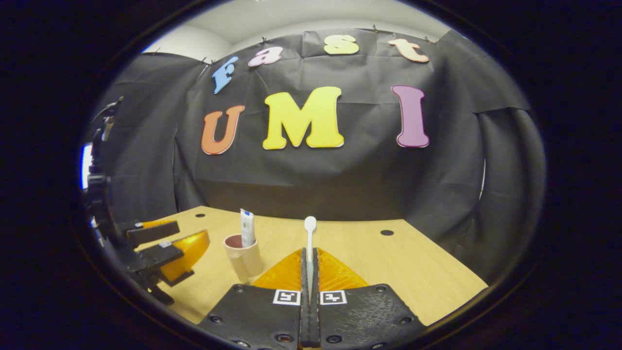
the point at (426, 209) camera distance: 561 millimetres
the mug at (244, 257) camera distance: 239 millimetres
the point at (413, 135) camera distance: 498 millimetres
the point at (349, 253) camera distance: 392 millimetres
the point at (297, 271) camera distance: 94 millimetres
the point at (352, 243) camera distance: 448 millimetres
